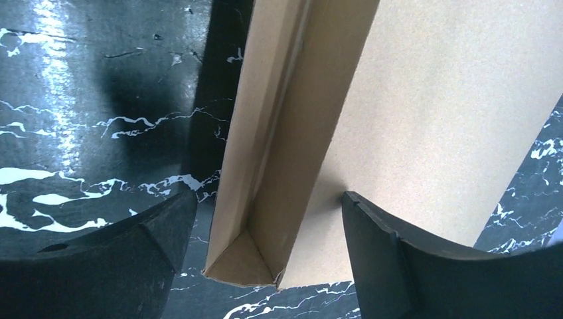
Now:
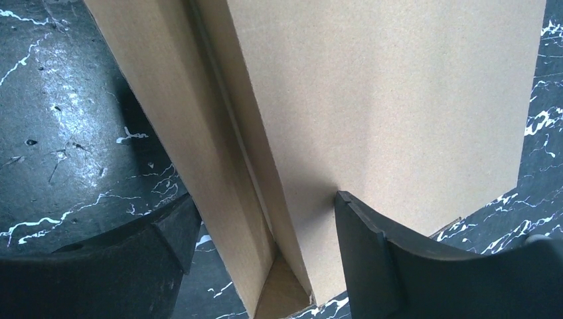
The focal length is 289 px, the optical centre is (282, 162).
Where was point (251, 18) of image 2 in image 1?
out of view
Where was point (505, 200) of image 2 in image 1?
[503, 214]
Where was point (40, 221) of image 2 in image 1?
[137, 120]
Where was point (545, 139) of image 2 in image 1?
[545, 166]
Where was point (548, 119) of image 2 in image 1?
[552, 148]
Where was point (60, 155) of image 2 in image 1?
[176, 57]
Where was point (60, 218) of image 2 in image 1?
[154, 122]
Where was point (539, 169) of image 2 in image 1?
[534, 192]
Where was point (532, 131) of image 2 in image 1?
[538, 156]
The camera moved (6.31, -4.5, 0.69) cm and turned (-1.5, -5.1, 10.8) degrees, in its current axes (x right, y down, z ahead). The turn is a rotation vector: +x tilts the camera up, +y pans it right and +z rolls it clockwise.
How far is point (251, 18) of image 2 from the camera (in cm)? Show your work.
Same point in image 1: out of view, so can't triangulate
Depth by eye ≈ 10.1 cm
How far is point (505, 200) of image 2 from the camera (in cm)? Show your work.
Same point in image 1: (503, 214)
Lens distortion: small
Without the rotation = (503, 214) rotated by (1.5, 5.1, -10.8) degrees = (552, 162)
Shift in x = 552 − 505 = 47 px
Pixels from centre = 552 − 282 = 270 px
Depth = (focal length × move right − pixels from centre × move ahead) ÷ shift = (289 × 6.31 − 270 × 0.69) ÷ 47 = (1823.59 − 186.3) ÷ 47 = 1637.29 ÷ 47 = 34.8 cm
